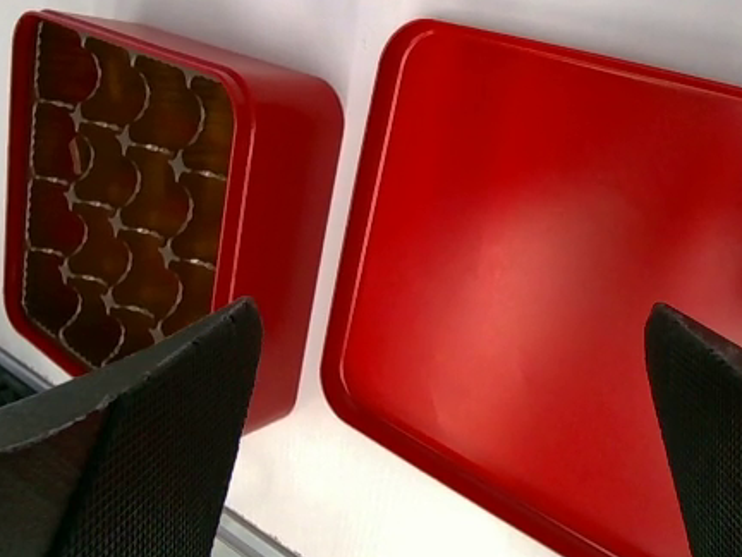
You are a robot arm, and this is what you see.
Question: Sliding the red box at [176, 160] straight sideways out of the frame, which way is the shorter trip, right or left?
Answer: left

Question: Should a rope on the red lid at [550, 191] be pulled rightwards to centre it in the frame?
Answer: no

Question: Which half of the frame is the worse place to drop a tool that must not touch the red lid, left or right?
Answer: right

